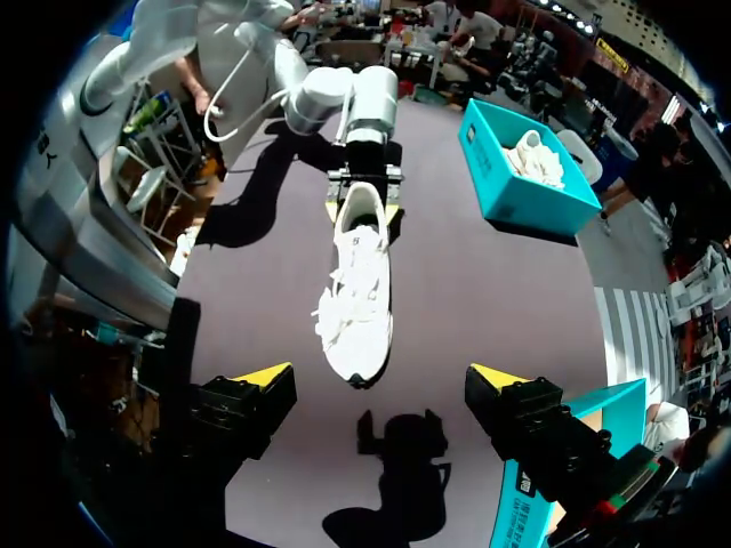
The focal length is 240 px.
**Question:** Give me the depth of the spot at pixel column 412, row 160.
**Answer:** 55.6 cm

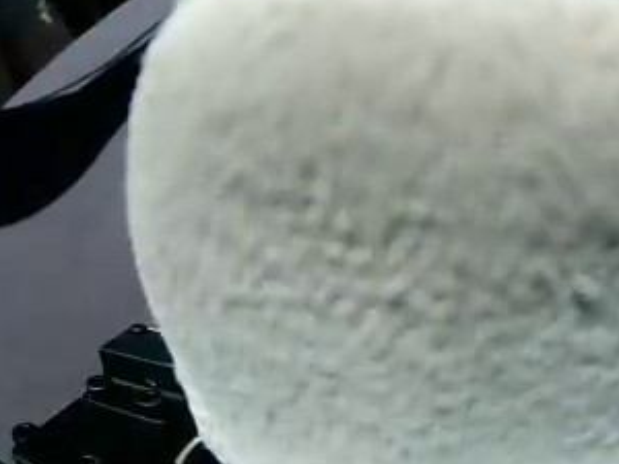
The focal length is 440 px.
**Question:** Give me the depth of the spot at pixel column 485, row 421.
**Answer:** 4.5 cm

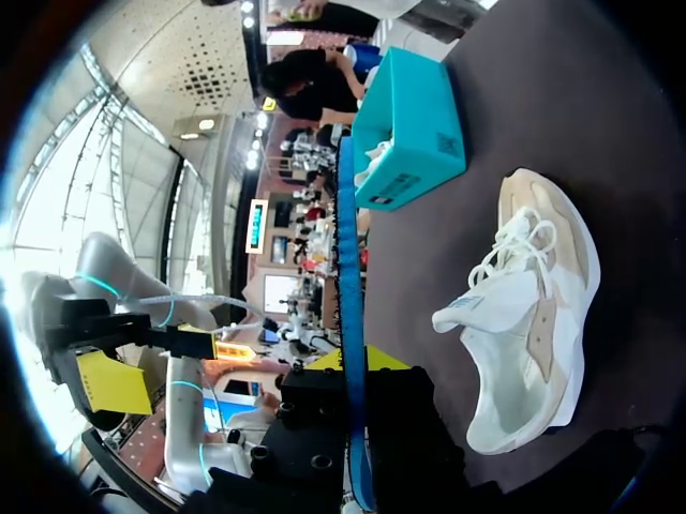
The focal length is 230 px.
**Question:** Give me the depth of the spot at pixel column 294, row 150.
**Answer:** 433.3 cm

